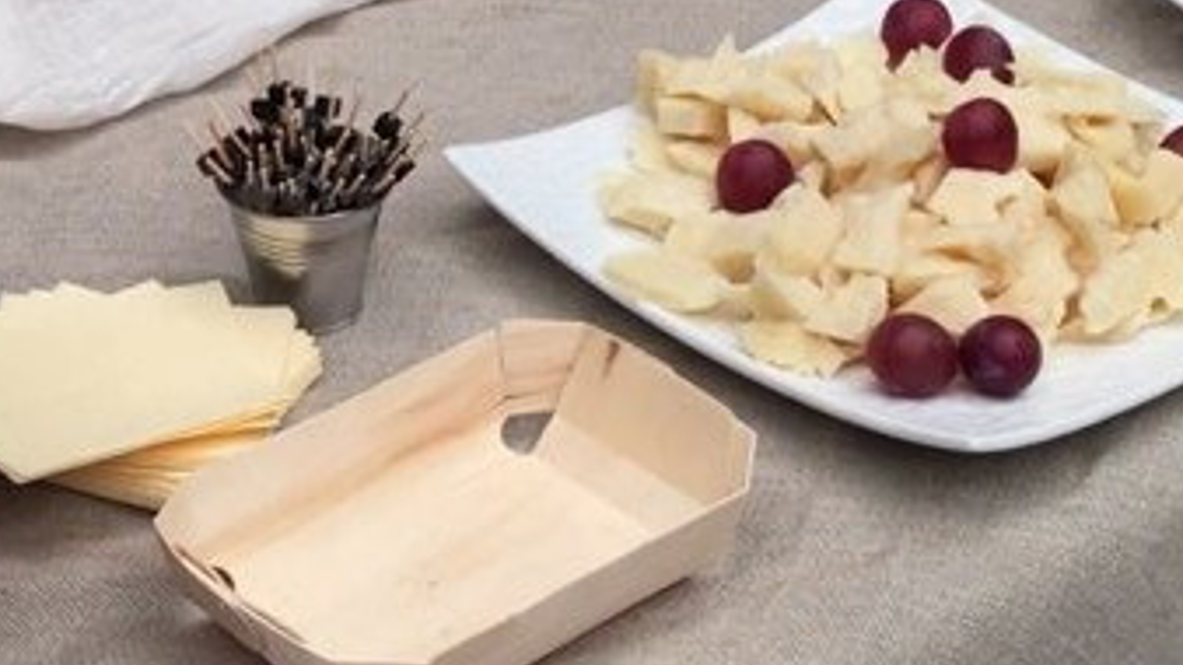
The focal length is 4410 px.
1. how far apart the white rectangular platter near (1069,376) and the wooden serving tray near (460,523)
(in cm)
It comes to 22.6 cm.
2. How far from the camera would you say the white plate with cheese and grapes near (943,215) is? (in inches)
Around 63.3 in.
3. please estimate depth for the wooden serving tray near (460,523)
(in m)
Close to 1.533 m.
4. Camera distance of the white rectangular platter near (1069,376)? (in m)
1.565 m, roughly.
